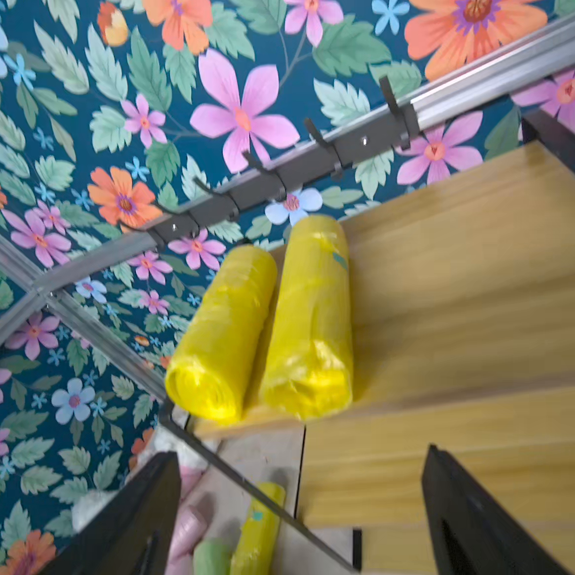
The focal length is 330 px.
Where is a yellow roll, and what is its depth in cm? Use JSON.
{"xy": [212, 362], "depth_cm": 19.7}
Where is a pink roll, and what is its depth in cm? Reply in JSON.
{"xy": [188, 525], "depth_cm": 54.3}
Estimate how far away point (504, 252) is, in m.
0.207
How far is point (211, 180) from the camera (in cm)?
46.1
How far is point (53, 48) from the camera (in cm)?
38.3
